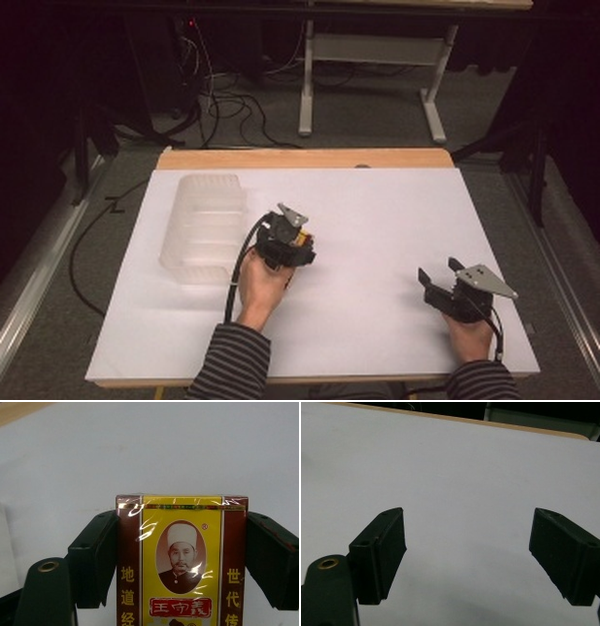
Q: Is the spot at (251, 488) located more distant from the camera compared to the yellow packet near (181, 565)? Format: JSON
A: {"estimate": true}
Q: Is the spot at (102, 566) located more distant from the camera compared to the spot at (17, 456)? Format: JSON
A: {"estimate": false}
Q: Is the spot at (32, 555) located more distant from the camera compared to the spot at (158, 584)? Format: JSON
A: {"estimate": true}
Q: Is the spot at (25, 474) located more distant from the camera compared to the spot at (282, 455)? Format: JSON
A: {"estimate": true}
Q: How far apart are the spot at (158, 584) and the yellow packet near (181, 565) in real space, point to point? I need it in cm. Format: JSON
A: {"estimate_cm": 1.3}
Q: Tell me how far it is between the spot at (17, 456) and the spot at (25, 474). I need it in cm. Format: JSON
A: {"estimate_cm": 3.1}
